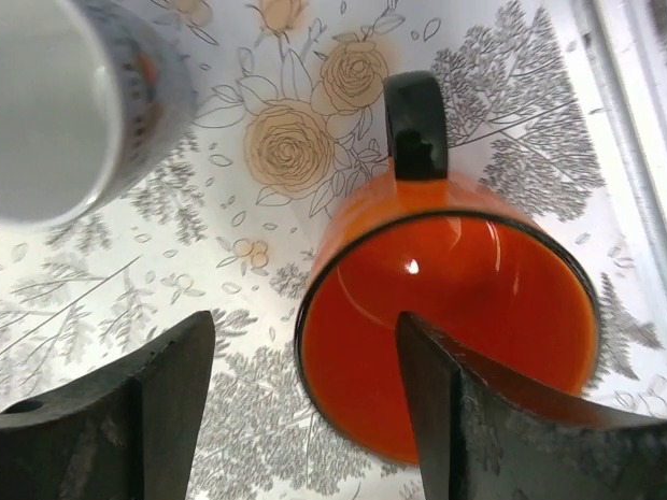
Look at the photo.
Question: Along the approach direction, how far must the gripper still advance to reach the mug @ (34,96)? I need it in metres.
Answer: 0.070 m

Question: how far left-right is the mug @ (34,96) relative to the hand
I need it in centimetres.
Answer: 9.6 cm to the left

